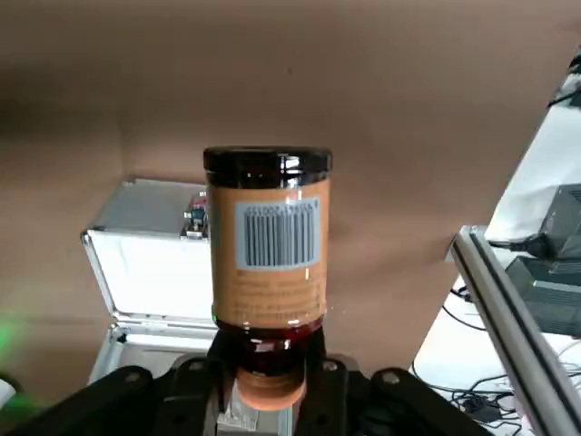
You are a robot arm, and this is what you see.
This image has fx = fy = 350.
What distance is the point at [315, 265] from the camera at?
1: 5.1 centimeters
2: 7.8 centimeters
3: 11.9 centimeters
3: 11.9 centimeters

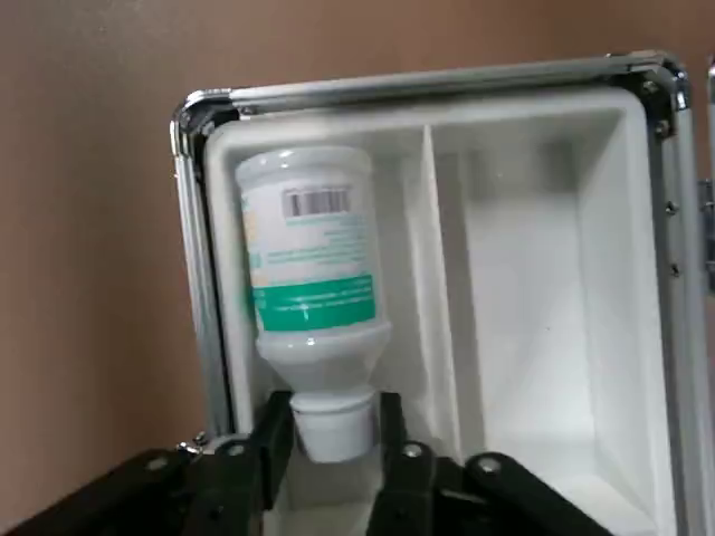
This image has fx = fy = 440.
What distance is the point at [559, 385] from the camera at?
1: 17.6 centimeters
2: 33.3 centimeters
1: 17.6 centimeters

